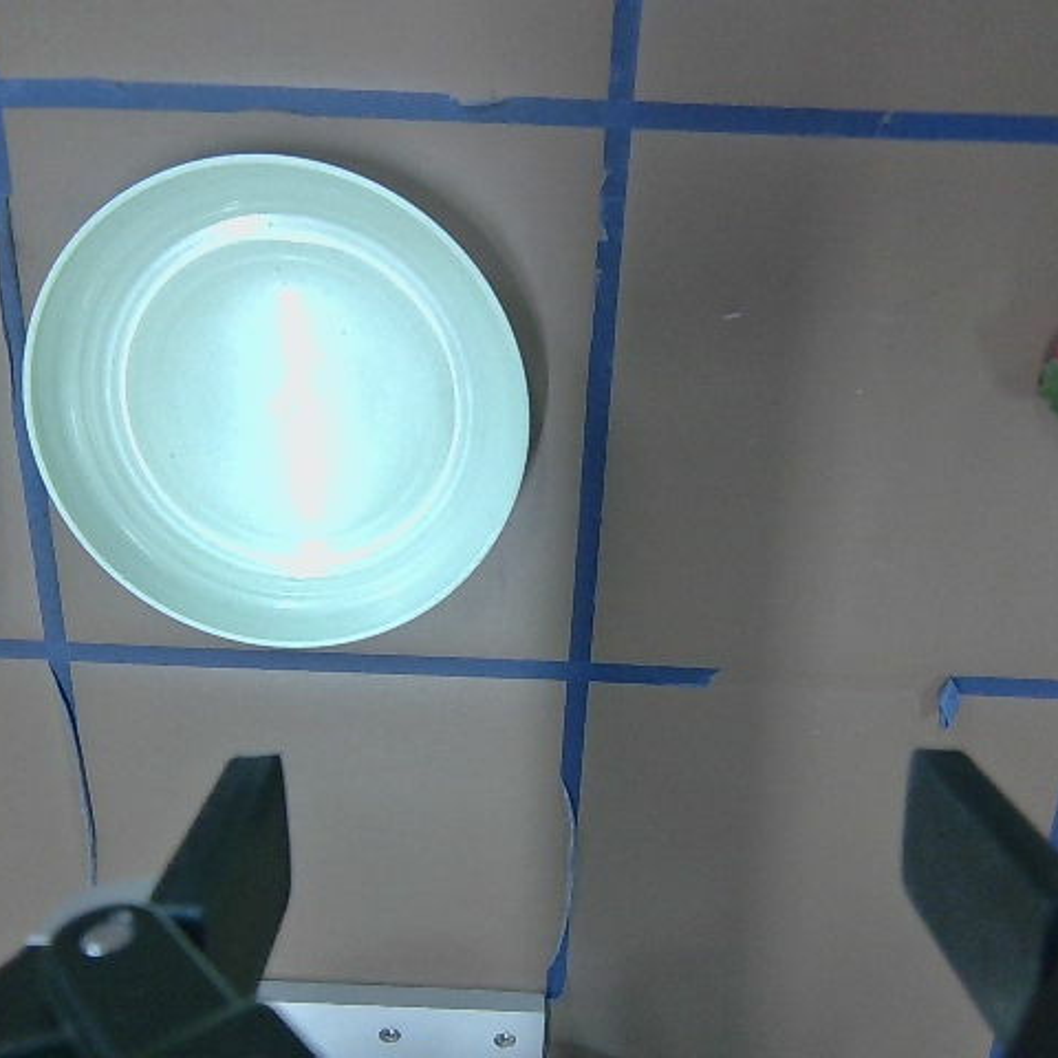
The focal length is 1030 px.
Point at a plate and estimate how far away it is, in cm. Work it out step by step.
Pixel: (274, 384)
Endpoints: (92, 218), (457, 582)
Size in the image = sqrt((457 - 92)^2 + (582 - 218)^2) = 515 px
Real size ≈ 19.6 cm
Distance from the camera = focal length * real size / size in the image = 1030 * 19.6 / 515 = 39.2 cm
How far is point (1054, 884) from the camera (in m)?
0.108
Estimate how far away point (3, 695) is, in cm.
47.8
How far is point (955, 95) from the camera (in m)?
0.382
